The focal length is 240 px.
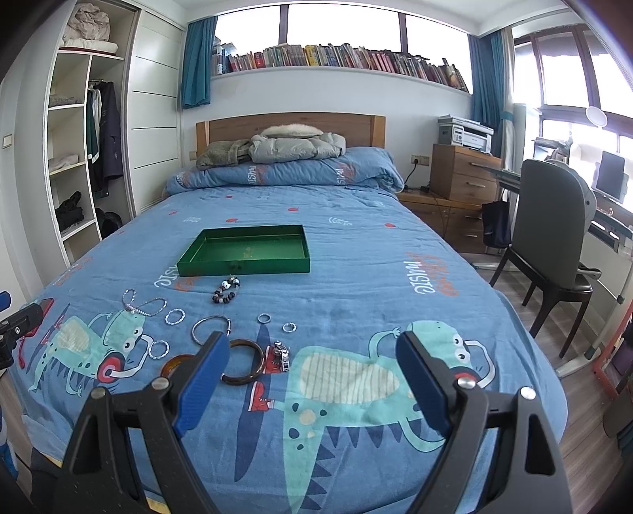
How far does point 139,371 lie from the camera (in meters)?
0.28

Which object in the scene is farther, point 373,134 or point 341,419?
point 373,134

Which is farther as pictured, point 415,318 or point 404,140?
point 404,140

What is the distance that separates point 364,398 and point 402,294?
0.789 feet

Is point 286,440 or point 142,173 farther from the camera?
point 142,173

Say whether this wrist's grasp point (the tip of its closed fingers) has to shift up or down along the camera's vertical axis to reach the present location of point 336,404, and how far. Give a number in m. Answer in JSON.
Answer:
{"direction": "down", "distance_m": 0.132}

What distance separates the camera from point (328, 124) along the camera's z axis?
1667 mm

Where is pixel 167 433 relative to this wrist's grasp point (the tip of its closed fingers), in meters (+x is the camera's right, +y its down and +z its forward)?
(-0.042, 0.011, -0.082)

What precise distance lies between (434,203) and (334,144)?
0.83 meters

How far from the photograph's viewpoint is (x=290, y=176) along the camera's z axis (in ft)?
4.61

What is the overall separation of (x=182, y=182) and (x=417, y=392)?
5.617 ft

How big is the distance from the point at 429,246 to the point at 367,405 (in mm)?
561

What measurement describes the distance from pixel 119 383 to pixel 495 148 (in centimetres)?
246.9

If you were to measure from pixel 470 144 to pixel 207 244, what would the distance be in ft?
6.35

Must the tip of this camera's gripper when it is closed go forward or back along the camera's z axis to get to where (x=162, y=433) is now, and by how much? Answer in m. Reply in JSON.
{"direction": "back", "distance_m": 0.083}

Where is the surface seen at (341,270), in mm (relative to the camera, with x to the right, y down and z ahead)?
(63, 10, 537)

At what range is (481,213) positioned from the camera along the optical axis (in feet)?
5.18

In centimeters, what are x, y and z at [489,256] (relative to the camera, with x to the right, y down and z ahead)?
(156.0, -8.6, 173.0)

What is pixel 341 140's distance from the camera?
1.49 m

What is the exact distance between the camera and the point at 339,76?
4.953 ft

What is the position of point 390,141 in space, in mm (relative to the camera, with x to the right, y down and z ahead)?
(641, -1030, 1750)

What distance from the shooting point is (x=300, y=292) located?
46.0cm

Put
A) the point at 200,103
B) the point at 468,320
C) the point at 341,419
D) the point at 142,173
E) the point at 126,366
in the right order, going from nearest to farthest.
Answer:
the point at 341,419, the point at 126,366, the point at 468,320, the point at 142,173, the point at 200,103

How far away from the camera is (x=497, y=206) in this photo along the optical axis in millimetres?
1330

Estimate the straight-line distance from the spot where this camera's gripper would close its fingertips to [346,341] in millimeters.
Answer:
240

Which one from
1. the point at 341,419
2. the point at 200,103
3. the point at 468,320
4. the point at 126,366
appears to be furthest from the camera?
the point at 200,103

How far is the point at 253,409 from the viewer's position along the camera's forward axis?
25.0 centimetres
